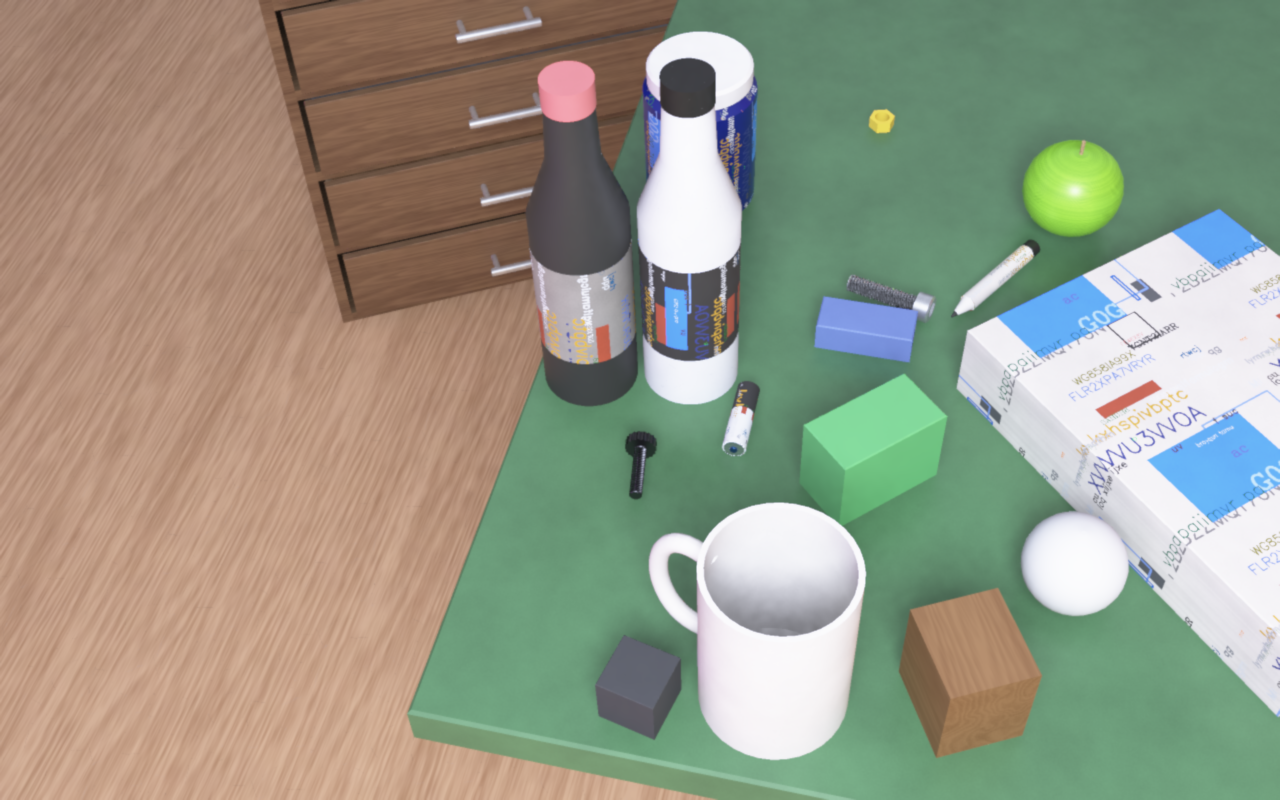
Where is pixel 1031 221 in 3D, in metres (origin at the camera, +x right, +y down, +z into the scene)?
(0.272, -0.124, 1.045)

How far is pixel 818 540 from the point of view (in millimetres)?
758

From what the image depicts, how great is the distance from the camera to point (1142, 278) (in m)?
0.929

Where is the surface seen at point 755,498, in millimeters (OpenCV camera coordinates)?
(69, 59, 896)

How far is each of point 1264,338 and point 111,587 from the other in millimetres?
1384

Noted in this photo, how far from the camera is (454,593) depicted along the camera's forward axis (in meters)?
0.860

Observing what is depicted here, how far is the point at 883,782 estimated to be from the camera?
774 mm

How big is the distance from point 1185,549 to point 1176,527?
1.3 cm

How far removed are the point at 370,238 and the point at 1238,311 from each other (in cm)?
129.2

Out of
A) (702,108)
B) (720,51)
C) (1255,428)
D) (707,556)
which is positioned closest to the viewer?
(707,556)

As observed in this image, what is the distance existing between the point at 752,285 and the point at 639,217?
0.177 meters

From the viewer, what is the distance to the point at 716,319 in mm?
894

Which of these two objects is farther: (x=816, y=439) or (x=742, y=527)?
(x=816, y=439)

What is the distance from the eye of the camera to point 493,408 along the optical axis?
197.3cm

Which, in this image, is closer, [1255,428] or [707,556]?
[707,556]

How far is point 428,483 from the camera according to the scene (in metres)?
1.895

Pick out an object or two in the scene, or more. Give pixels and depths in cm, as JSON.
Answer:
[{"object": "bolt", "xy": [639, 453], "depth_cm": 90.5}, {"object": "block", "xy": [968, 672], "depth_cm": 74.5}]

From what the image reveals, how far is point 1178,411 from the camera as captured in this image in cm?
85.9
